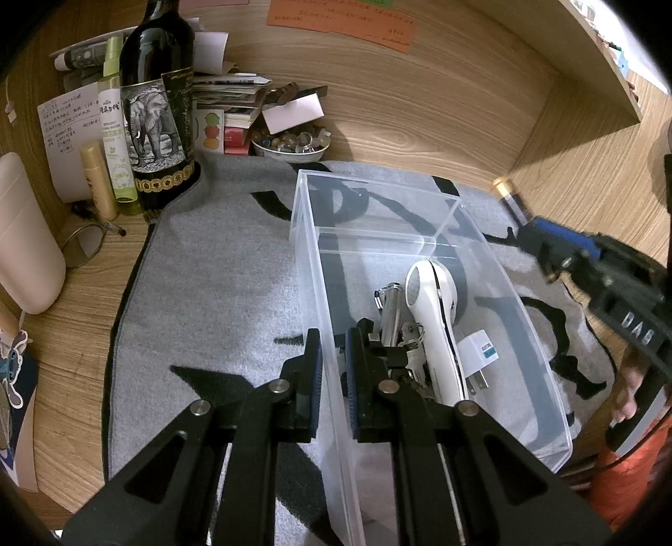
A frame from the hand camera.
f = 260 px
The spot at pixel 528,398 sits 138 millimeters from the camera.
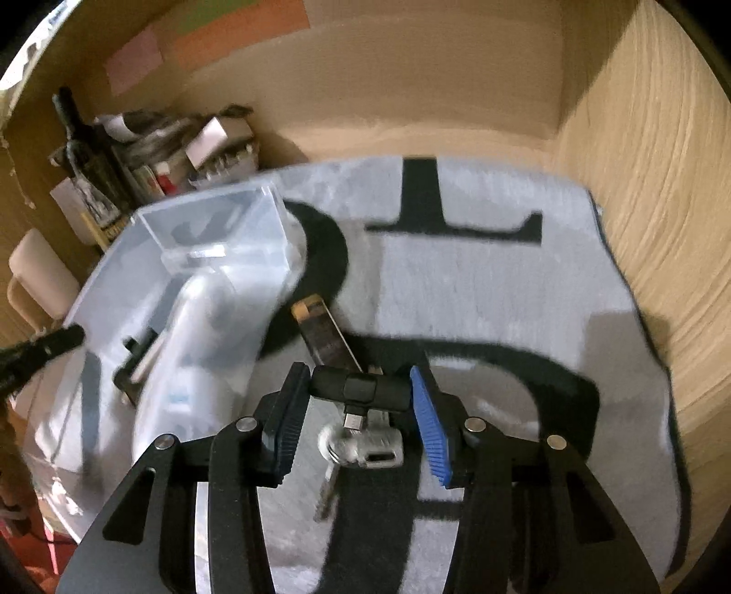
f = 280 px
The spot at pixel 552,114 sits 241 millimeters from the camera.
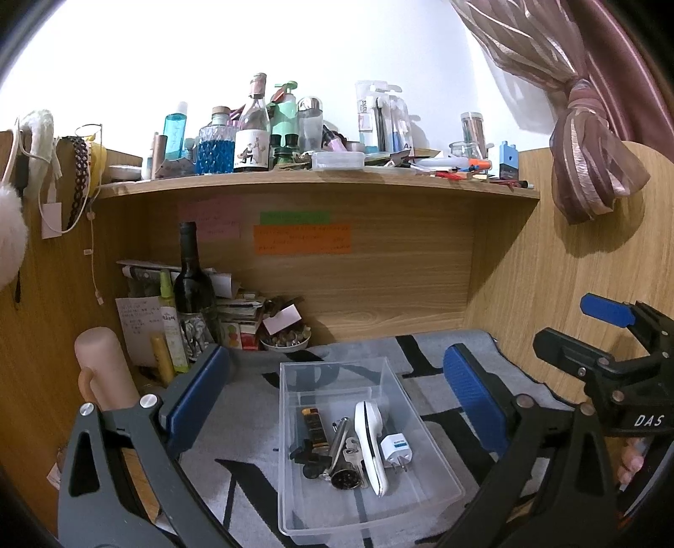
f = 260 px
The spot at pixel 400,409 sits 299 millimeters from the camera.
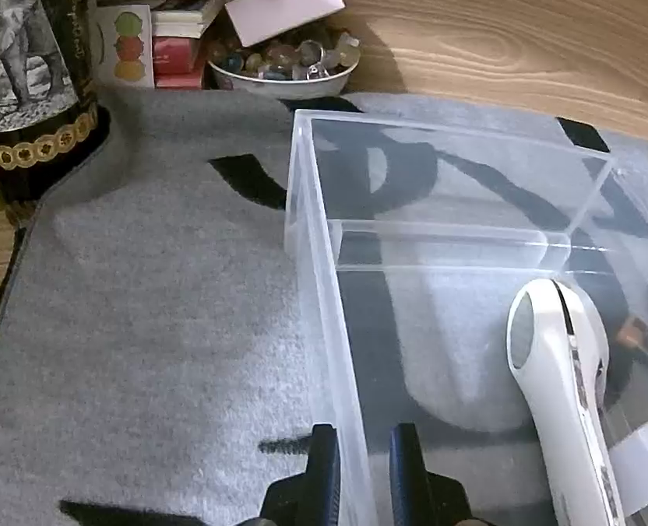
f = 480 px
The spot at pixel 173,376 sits 182 millimeters from the camera.
